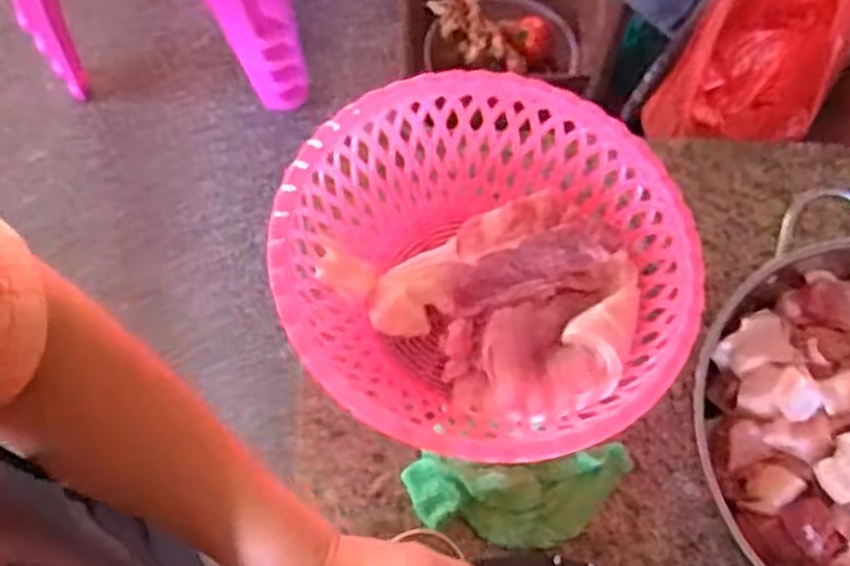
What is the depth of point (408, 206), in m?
0.581
